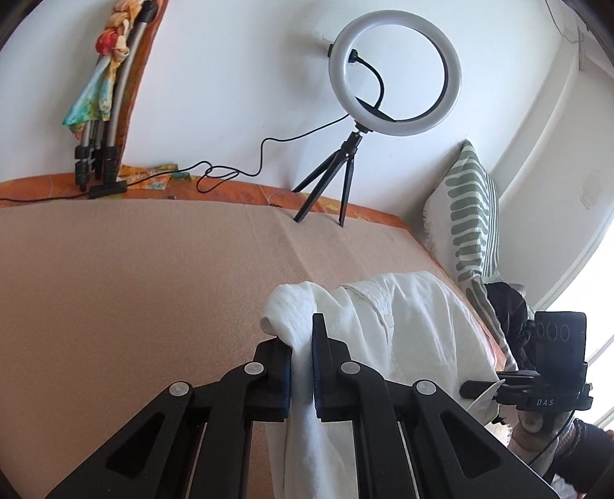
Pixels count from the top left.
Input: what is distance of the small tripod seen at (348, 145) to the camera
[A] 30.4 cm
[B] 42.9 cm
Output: [B] 42.9 cm
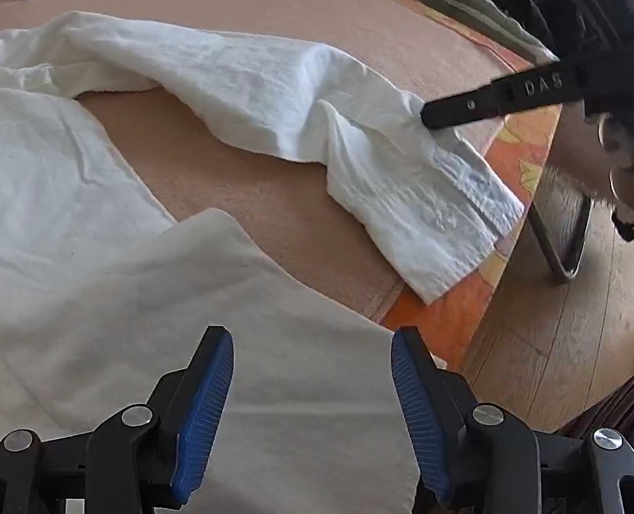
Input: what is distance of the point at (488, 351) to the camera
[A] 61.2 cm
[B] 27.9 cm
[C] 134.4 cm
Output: [A] 61.2 cm
